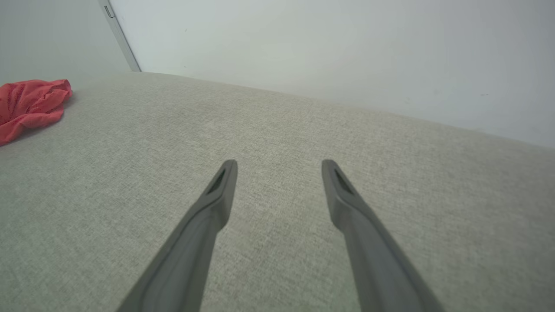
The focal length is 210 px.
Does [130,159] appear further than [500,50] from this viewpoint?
No

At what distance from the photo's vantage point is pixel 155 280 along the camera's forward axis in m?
0.054

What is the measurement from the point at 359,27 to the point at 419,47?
108mm

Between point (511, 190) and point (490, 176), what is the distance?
1.7 cm

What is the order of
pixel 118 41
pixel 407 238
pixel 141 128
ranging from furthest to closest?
pixel 118 41
pixel 141 128
pixel 407 238

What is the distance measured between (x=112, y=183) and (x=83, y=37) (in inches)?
31.04

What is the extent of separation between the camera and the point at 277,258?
0.125m

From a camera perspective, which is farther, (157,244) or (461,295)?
(157,244)

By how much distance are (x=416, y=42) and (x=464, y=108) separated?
0.148m

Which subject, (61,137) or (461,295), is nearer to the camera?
(461,295)

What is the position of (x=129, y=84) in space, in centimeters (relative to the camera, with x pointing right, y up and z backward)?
(-28.3, 13.3, -39.5)

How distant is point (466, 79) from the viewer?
34.0 cm

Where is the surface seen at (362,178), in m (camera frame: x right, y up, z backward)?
(0.069, -0.020, -0.171)

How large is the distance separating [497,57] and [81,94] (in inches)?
27.60

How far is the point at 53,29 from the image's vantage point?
578mm

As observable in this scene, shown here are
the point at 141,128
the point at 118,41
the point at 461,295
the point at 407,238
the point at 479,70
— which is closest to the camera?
the point at 461,295

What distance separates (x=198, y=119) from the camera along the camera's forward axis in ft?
0.847

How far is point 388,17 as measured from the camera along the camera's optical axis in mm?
347

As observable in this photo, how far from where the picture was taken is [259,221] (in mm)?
145

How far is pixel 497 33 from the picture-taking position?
0.950ft

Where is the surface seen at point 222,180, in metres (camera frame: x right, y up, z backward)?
(-0.024, -0.011, -0.091)

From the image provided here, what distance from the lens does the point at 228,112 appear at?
274mm

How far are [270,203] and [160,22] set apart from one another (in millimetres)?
723
